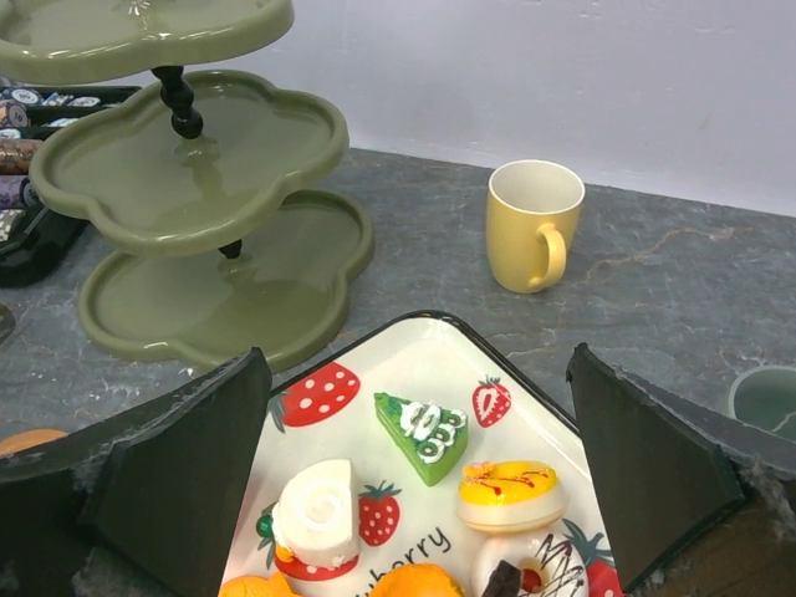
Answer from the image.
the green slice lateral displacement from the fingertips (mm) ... 4 right
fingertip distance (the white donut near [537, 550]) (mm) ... 220
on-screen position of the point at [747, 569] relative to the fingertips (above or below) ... below
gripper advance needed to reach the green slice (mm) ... 81
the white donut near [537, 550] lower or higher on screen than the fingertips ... lower
